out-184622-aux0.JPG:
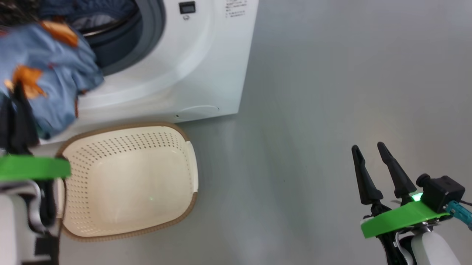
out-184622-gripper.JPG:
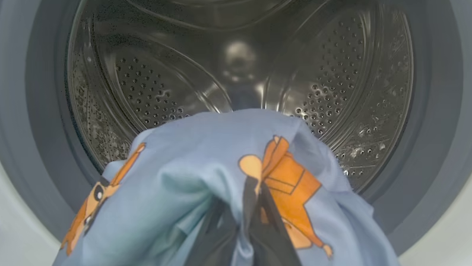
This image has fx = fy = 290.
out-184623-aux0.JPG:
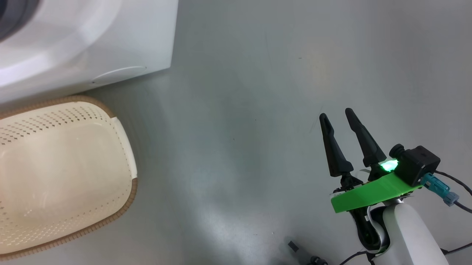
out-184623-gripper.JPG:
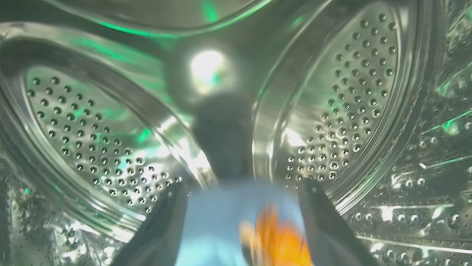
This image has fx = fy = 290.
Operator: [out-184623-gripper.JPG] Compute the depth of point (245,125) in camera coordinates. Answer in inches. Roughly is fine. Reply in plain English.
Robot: Point (245,125) sits 13 in from the camera.
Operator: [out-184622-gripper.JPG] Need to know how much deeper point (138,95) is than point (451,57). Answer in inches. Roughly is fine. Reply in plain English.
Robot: Relative to point (451,57), point (138,95) is further back by 14 in.
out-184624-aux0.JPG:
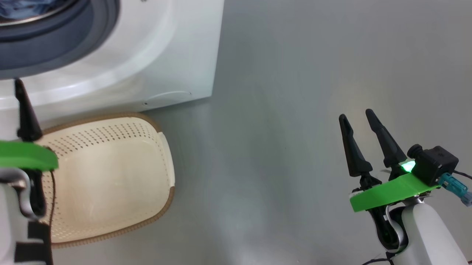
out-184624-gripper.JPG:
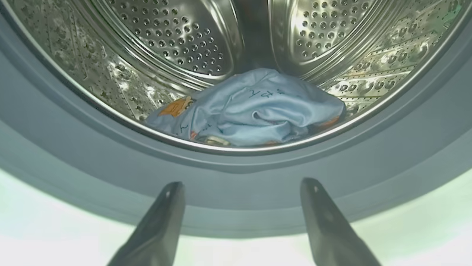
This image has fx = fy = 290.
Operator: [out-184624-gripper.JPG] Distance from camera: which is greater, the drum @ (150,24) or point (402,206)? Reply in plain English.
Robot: For the drum @ (150,24) versus point (402,206), the deeper object is the drum @ (150,24).
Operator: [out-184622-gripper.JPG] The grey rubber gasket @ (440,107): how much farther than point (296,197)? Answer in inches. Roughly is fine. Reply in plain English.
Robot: Depth-wise, the grey rubber gasket @ (440,107) exceeds point (296,197) by 4 in.
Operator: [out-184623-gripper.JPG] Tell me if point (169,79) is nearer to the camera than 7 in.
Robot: Nope
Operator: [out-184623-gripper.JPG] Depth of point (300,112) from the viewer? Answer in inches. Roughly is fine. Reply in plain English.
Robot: The range from the camera to point (300,112) is 13 in.
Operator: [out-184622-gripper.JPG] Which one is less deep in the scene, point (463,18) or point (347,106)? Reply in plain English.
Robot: Out of point (463,18) and point (347,106), closest to the camera is point (463,18).
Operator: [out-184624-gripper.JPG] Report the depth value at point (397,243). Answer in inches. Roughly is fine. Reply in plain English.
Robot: Point (397,243) is at a depth of 8 in.
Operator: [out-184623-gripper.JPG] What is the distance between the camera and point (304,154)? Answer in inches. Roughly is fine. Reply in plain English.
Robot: Point (304,154) appears at a camera distance of 13 in.
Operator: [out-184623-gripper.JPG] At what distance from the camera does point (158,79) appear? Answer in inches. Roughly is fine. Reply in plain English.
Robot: The depth of point (158,79) is 12 in.
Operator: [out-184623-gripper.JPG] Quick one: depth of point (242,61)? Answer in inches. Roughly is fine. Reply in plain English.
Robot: Point (242,61) lies at roughly 12 in from the camera.
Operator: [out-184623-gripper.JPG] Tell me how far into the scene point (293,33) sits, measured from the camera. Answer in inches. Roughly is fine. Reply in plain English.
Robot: The image puts point (293,33) at a depth of 12 in.
